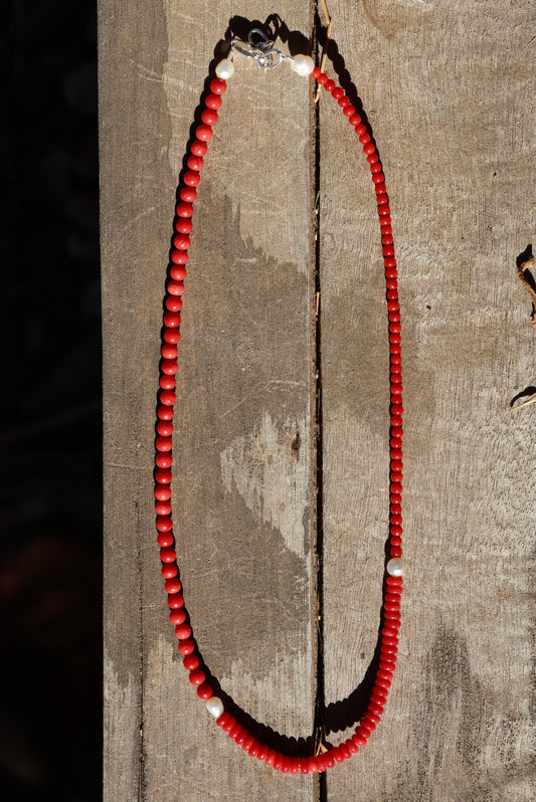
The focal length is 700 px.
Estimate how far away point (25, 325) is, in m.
0.250
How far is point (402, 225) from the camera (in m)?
0.197
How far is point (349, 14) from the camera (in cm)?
19.4
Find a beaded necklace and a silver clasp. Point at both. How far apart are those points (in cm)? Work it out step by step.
Beaded necklace: at (165, 421), depth ≈ 18.6 cm
Silver clasp: at (259, 49), depth ≈ 18.1 cm
Offset in the image plane ≈ 10.0 cm
Depth offset = 18.6 - 18.1 = 0.5 cm
Straight-line distance = √(offset in the image plane² + depth offset²) = √(10.0² + 0.5²) = 10.0 cm
